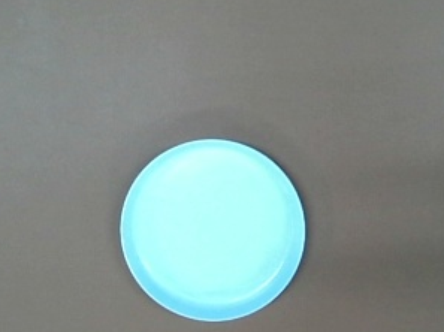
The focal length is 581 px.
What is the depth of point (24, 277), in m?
0.61
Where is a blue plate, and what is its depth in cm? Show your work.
Position in the image: (212, 231)
Edges: (120, 230), (305, 230)
Apparent size = 305 - 120 = 185 px
True size ≈ 18.8 cm
Depth = focal length * true size / apparent size = 581 * 18.8 / 185 = 59.0 cm
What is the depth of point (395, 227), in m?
0.60
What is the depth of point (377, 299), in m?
0.61
